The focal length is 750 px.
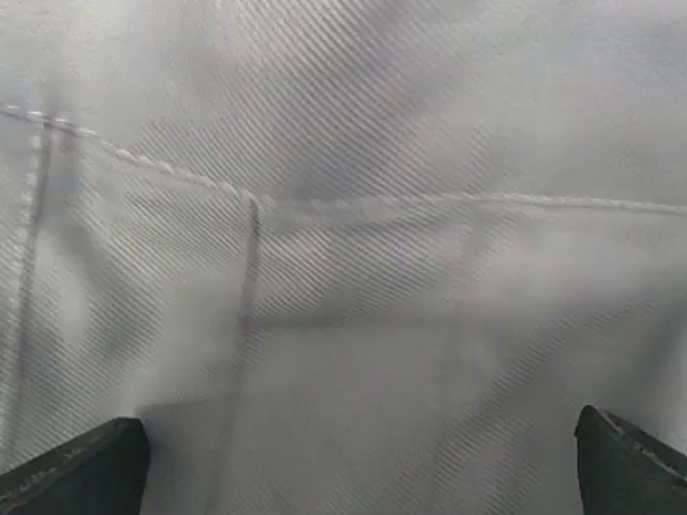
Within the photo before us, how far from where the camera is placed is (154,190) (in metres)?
0.150

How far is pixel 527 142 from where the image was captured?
151 mm

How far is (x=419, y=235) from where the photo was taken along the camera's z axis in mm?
151

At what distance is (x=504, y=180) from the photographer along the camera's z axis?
0.497 feet

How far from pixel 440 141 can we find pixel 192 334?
0.204ft

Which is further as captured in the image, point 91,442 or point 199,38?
point 199,38

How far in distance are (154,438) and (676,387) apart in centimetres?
10.8

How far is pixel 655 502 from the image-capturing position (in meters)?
0.100

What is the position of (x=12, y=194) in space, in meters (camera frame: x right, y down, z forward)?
(-0.063, -0.012, 0.148)

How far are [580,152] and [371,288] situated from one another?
0.166ft

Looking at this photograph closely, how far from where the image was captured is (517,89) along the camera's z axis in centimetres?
15.1

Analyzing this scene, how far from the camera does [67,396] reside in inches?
5.84

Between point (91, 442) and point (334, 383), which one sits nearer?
point (91, 442)

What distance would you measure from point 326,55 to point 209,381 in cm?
6.7

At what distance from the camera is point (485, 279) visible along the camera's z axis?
15.3 centimetres

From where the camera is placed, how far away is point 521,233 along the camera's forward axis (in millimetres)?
152

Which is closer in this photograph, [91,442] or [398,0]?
[91,442]

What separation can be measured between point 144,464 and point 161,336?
0.084ft

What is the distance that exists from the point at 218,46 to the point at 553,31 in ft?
0.217

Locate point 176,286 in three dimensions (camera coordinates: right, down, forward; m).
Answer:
(-0.033, 0.006, 0.150)

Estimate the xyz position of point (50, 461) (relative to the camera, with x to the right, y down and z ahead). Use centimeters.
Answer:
(-4.5, 3.1, 11.5)
